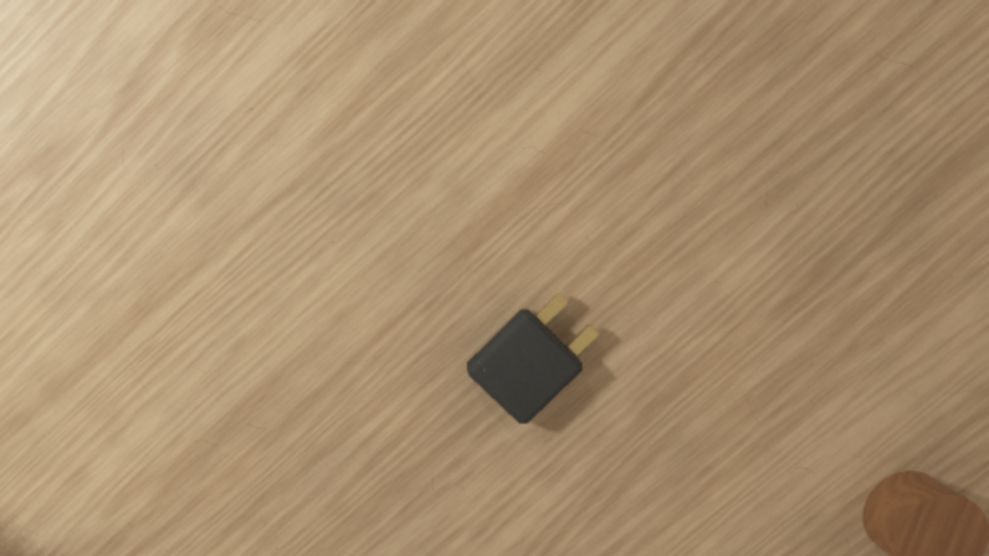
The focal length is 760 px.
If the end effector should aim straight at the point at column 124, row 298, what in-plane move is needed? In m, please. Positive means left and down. 0.143, -0.001
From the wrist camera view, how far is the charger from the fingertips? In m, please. 0.254
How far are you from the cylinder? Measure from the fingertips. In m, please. 0.355
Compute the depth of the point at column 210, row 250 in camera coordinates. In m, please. 0.364
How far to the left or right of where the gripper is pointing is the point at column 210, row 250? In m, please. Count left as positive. 0.101
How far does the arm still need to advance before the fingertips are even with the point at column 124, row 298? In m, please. 0.262
